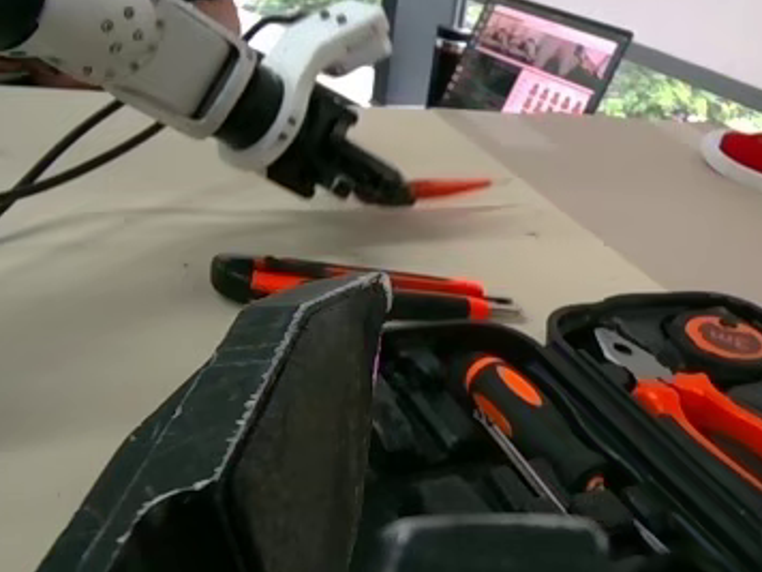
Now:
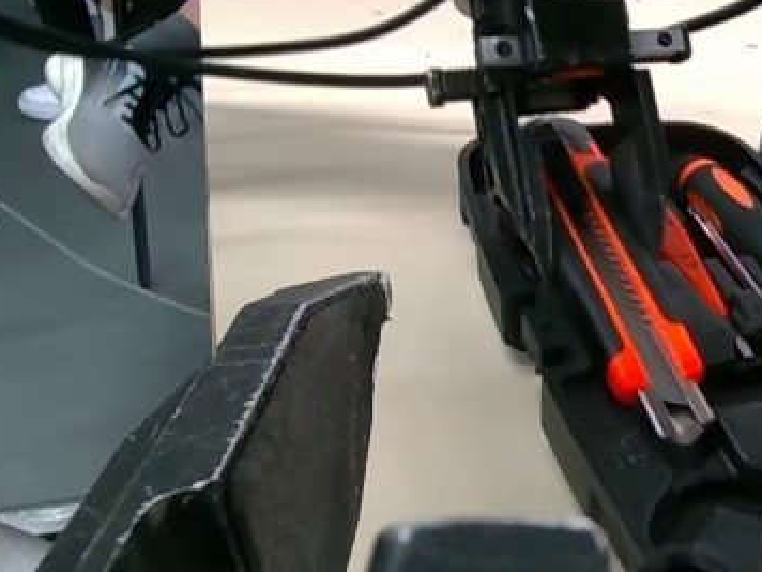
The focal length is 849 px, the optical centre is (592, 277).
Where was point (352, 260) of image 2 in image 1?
hidden
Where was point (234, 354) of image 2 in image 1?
on the gripper
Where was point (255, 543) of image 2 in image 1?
on the gripper
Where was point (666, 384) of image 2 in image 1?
out of view
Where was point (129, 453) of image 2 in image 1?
on the gripper
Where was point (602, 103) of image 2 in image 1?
hidden
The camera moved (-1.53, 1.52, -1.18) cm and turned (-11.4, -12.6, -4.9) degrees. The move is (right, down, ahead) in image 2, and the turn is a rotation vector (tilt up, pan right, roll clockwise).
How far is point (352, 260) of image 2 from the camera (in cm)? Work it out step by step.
Same point in image 1: hidden, so can't triangulate
Estimated depth ≈ 32.4 cm
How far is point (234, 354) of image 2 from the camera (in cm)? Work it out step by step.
Same point in image 1: it moves with the camera, so can't triangulate
Estimated depth ≈ 7.0 cm
